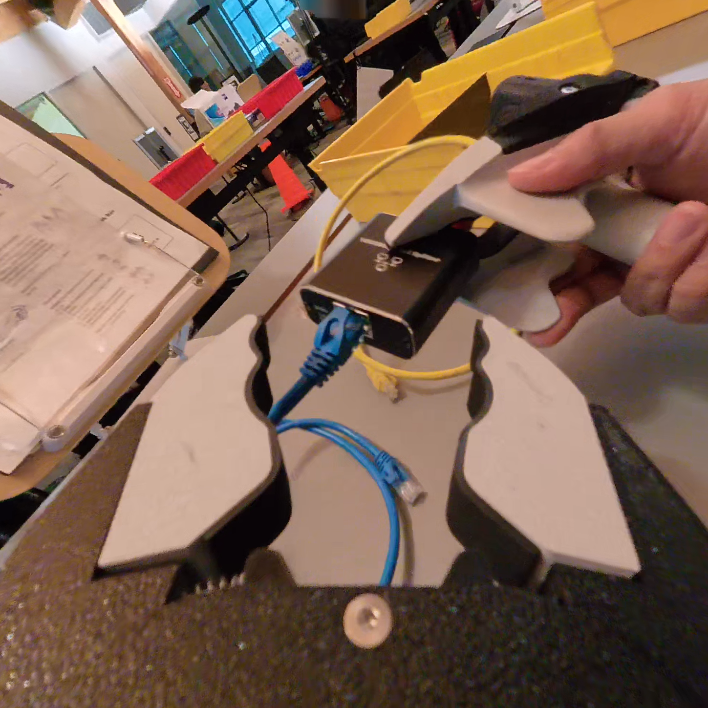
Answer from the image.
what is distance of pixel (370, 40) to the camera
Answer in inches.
Roughly 111.5 in
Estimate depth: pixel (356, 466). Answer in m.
Roughly 0.282 m
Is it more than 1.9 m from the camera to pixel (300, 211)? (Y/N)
Y
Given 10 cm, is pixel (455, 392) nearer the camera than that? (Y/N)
N
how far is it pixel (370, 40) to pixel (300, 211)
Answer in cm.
Roughly 134.2 cm
